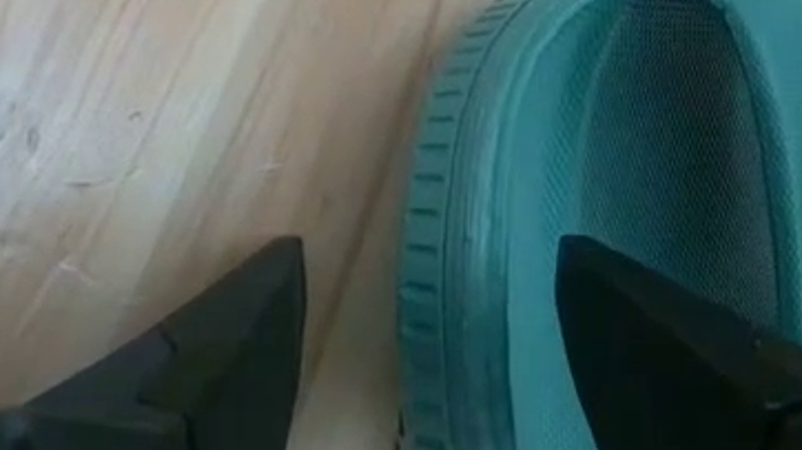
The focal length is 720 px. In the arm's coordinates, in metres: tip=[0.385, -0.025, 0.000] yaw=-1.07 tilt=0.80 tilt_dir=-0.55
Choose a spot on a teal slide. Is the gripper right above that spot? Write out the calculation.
Teal slide: pixel (727, 114)
Where the gripper would land: (431, 262)
Offset right in the picture ~ 0.062 m
Offset up in the picture ~ 0.023 m
Picture right, in the arm's axes = (cos(yaw), sin(yaw)) = (cos(-1.07), sin(-1.07)) = (0.480, -0.877)
Picture up, in the arm's axes = (-sin(yaw), cos(yaw)) = (0.877, 0.480)
Move = offset right * picture right + offset up * picture up = 0.062 * (0.480, -0.877) + 0.023 * (0.877, 0.480) = (0.050, -0.043) m
Target = tip + move = (0.385, -0.025) + (0.050, -0.043) = (0.435, -0.068) m
Length of the move = sqrt(0.050**2 + (-0.043)**2) = 0.066 m
Lined up (within 0.02 m)? 0.066 >= 0.02, so no
